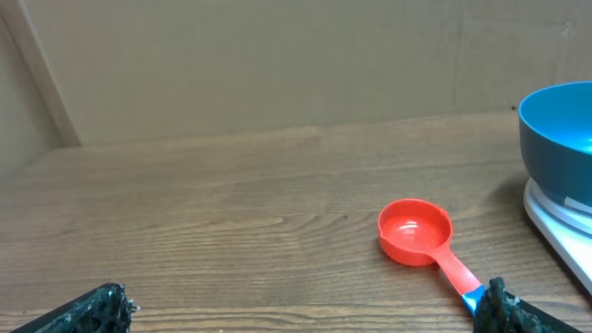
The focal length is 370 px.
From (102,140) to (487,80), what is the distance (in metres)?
0.661

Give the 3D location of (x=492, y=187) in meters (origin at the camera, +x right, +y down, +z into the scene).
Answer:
(0.218, 0.023, 0.397)

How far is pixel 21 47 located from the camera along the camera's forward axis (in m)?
0.599

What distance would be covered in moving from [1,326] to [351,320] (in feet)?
1.000

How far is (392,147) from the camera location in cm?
50.9

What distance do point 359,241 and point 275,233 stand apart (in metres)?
0.089

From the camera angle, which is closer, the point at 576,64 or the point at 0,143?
the point at 576,64

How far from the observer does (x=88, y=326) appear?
0.259 ft

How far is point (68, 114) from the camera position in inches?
25.58

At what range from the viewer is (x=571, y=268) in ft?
0.899

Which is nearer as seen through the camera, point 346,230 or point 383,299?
point 383,299

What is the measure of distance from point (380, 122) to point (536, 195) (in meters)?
0.294

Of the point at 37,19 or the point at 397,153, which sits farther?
the point at 37,19

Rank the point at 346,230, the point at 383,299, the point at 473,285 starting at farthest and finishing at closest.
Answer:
the point at 346,230 > the point at 383,299 > the point at 473,285

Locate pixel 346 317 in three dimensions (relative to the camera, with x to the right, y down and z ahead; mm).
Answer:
(39, 117, 280)

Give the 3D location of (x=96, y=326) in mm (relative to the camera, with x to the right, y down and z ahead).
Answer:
(-45, 36, 82)

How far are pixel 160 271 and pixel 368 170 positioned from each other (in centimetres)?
26.8

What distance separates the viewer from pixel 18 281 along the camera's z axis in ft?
1.224

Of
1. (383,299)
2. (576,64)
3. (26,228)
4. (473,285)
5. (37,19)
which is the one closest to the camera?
(473,285)

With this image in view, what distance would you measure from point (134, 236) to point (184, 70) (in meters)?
0.293

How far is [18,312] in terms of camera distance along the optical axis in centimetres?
33.5

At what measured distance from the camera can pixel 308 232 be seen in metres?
0.376

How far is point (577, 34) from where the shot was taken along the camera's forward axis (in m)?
0.511
